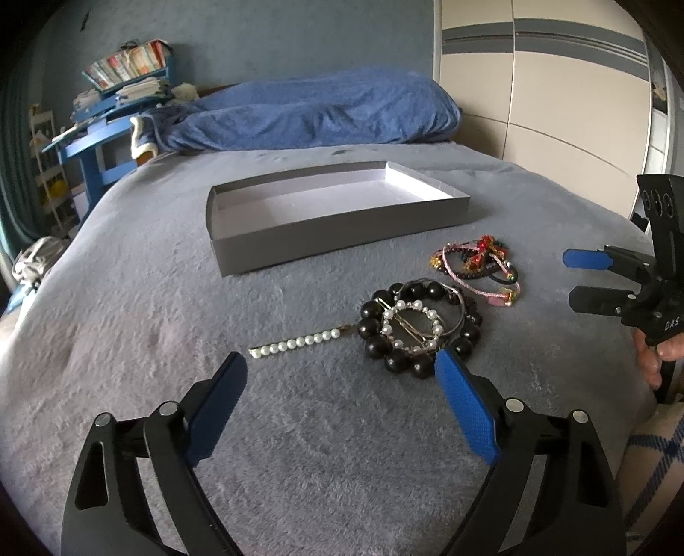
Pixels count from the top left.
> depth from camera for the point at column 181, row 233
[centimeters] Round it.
29 centimeters
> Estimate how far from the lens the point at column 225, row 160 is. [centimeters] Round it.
66 centimeters
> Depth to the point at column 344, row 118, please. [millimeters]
912 millimeters
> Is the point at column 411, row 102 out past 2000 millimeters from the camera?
No
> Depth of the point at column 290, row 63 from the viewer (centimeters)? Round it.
128 centimeters
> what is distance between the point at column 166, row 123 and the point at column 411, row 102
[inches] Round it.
40 inches
